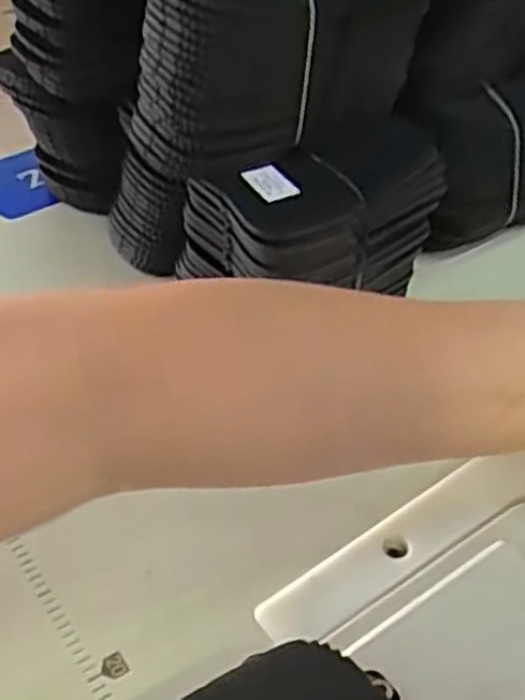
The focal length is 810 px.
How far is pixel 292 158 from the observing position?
0.45m

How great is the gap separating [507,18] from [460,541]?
0.27m

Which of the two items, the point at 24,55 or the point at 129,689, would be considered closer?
the point at 129,689

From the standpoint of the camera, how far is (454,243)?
1.804 ft

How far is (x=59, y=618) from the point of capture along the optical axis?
0.35 metres

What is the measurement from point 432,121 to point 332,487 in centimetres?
22.0

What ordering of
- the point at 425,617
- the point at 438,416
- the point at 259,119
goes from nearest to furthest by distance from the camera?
the point at 438,416 → the point at 425,617 → the point at 259,119

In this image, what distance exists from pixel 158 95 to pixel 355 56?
0.10 metres

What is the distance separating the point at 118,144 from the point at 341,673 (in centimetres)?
35.2

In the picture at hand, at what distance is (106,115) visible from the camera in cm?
49.9

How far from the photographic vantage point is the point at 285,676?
1.005 ft

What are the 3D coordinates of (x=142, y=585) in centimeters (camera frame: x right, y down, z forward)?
(-5.6, 11.1, 36.9)

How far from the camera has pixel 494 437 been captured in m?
0.33

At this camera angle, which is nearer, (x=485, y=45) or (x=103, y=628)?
(x=103, y=628)

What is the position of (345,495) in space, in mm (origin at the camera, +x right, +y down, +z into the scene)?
(41, 74, 409)

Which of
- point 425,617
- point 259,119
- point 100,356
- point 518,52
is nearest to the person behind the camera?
point 100,356

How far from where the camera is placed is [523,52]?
46.4 cm

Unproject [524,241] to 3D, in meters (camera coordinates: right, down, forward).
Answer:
(0.175, -0.071, 0.575)

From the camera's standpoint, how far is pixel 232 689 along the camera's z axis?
0.30m

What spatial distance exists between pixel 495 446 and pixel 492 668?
9.6 cm

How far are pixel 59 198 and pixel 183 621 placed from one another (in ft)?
1.10

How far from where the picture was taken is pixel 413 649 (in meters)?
0.34

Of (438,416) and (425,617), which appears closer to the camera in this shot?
(438,416)
